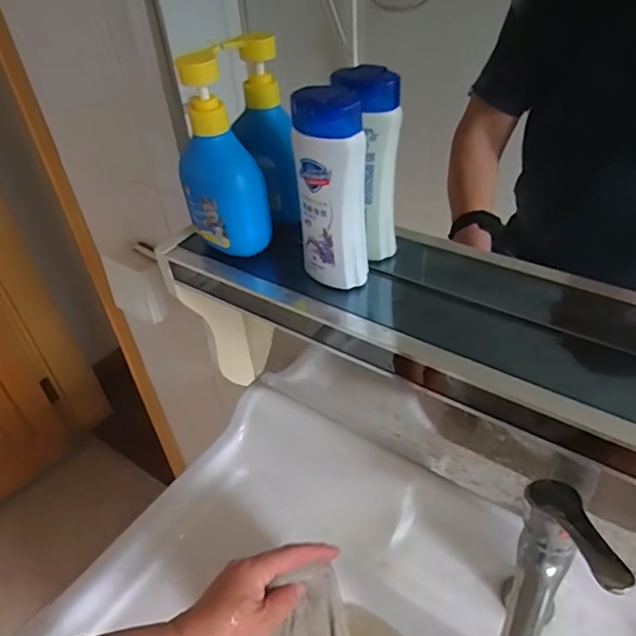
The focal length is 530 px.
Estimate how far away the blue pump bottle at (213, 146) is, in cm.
45.4
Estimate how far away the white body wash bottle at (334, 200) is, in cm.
41.5
